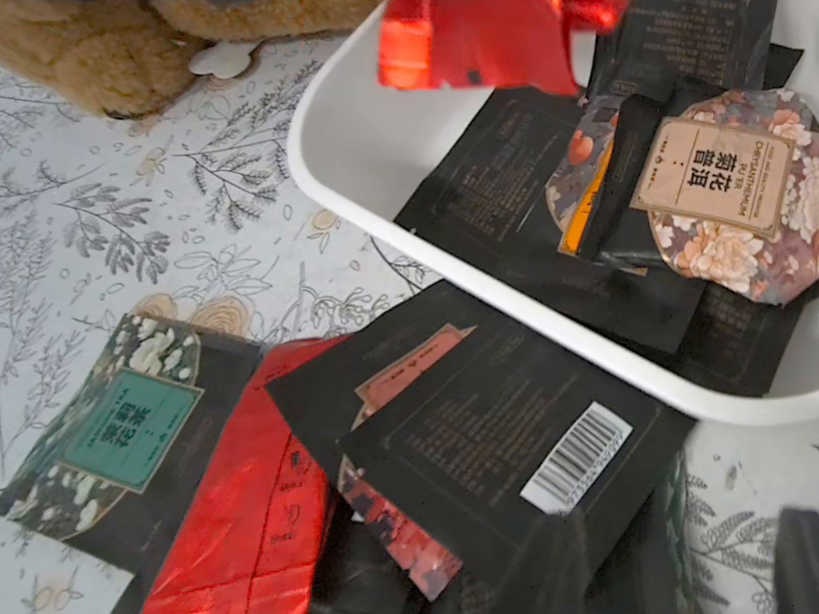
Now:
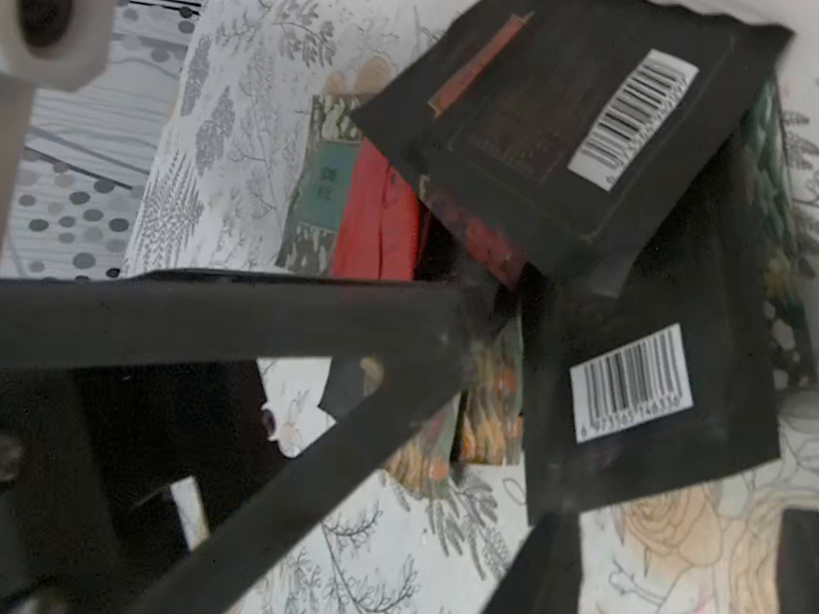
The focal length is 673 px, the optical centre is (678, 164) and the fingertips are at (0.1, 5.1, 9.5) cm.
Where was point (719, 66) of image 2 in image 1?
[647, 430]
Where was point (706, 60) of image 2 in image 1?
[638, 423]
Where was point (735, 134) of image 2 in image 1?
[655, 489]
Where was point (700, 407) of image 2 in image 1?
out of view
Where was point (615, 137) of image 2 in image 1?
[565, 474]
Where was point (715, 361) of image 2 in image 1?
out of view
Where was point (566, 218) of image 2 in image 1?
[517, 539]
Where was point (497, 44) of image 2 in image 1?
[434, 350]
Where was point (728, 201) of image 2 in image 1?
[646, 546]
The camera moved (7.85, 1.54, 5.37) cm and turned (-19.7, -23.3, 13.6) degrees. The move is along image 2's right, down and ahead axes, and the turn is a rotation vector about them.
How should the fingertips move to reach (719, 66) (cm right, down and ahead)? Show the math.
Match in image 1: (647, 430)
Lens distortion: small
Corrected for the turn = (647, 430) rotated by (19.7, 23.3, -13.6) degrees = (962, 162)
Shift in x = 962 − 719 = 243 px
Pixels from centre = 962 − 678 = 284 px
Depth = (focal length × move right − pixels from centre × move ahead) / shift = (673 × 7.85 − 284 × 5.37) / 243 = (5283.05 − 1525.08) / 243 = 3757.97 / 243 = 15.5 cm
Right of the camera ≈ 1.0 cm
Down from the camera ≈ -2.1 cm
Offset = (right, down, depth) − fingertips = (1.0, -2.1, 15.5) − (0.1, 5.1, 9.5) = (0.9, -7.2, 6.0) cm
Between the fingers? no
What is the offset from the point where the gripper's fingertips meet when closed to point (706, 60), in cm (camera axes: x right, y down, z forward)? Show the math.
Match in image 1: (638, 423)
Lens distortion: small
Corrected for the turn = (638, 423) rotated by (19.7, 23.3, -13.6) degrees = (951, 157)
Shift in x = 951 − 706 = 245 px
Pixels from centre = 951 − 678 = 273 px
Depth = (focal length × move right − pixels from centre × move ahead) / shift = (673 × 7.85 − 273 × 5.37) / 245 = (5283.05 − 1466.01) / 245 = 3817.04 / 245 = 15.6 cm
Right of the camera = (x − centre x) × depth / focal length = (706 − 678) × 15.6 / 673 = 0.6 cm
Down from the camera = (y − centre y) × depth / focal length = (60 − 164) × 15.6 / 673 = -2.4 cm
Offset = (right, down, depth) − fingertips = (0.6, -2.4, 15.6) − (0.1, 5.1, 9.5) = (0.5, -7.5, 6.1) cm
Between the fingers? no
